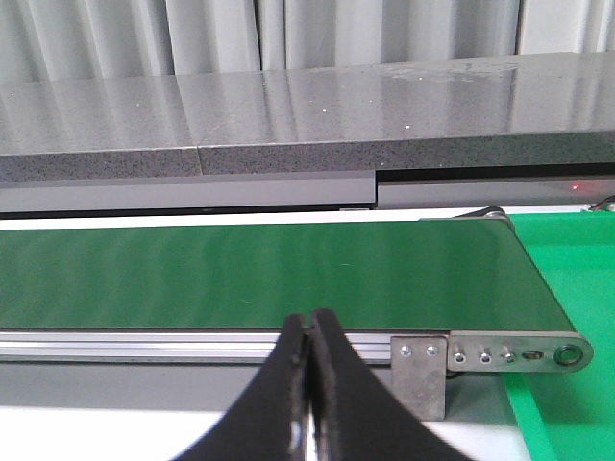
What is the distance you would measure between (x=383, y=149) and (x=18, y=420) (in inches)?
17.17

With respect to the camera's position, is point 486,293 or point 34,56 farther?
point 34,56

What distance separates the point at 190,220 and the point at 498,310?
0.428 m

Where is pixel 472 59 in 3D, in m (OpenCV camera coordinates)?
(0.383, -0.366, 1.087)

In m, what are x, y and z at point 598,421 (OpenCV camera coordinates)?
(0.186, 0.128, 0.301)

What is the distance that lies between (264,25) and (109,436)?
1.014m

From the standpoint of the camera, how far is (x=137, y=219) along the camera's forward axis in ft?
2.088

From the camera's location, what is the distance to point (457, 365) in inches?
11.32

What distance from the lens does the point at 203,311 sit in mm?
324

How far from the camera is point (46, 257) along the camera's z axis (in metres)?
0.410

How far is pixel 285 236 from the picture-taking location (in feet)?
1.354

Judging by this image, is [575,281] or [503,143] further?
[503,143]

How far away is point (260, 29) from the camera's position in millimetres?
1149

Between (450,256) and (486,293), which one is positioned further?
(450,256)

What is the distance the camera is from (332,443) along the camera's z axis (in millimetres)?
66

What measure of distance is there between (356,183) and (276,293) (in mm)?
295

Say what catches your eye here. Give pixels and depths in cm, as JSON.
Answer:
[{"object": "green tray", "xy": [567, 288], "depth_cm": 43.3}]

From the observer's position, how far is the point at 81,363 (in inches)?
15.17
